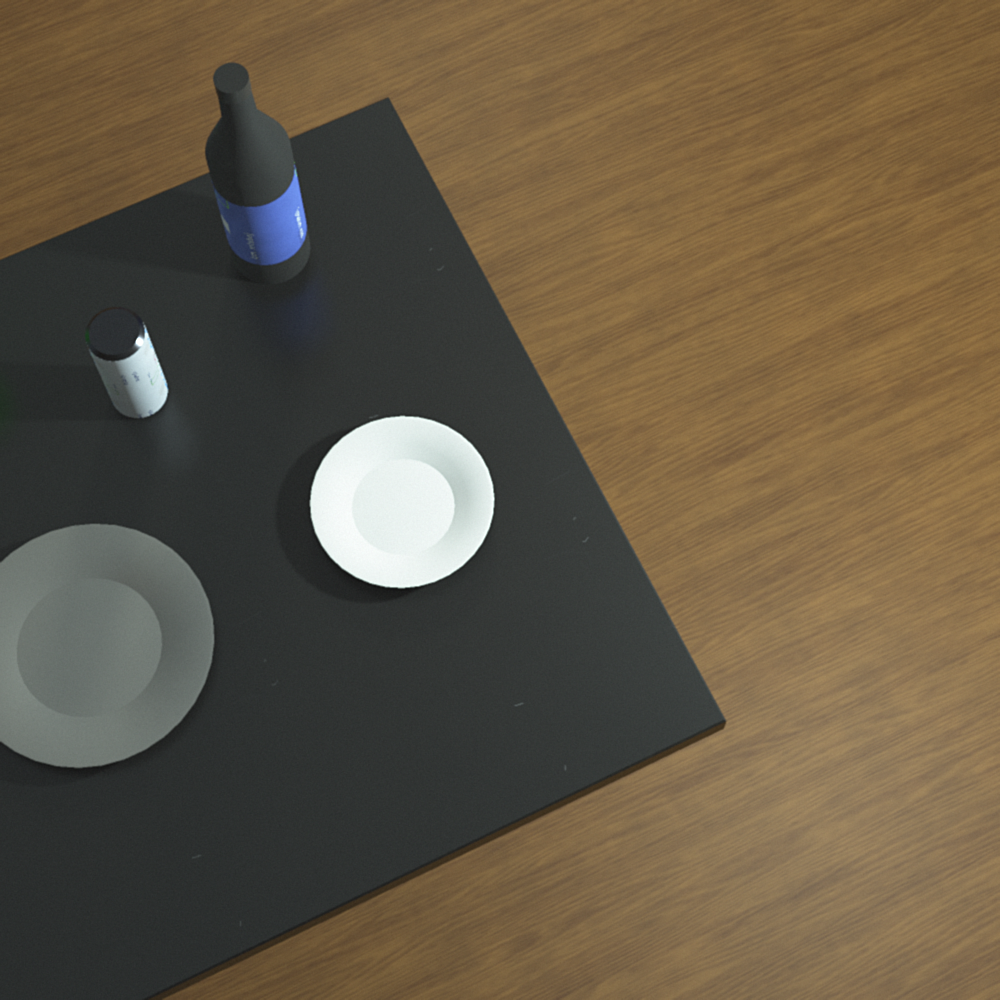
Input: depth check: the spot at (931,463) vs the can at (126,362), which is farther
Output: the spot at (931,463)
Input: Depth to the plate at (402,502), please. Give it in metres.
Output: 1.92 metres
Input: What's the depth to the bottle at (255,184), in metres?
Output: 1.84 metres
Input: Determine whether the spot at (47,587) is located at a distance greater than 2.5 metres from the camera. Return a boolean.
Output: false
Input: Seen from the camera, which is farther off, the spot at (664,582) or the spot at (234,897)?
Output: the spot at (664,582)
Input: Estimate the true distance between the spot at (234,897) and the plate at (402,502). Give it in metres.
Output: 0.39 metres
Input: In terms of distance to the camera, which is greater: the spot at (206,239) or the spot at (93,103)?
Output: the spot at (93,103)
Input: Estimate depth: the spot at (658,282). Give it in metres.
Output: 2.77 metres
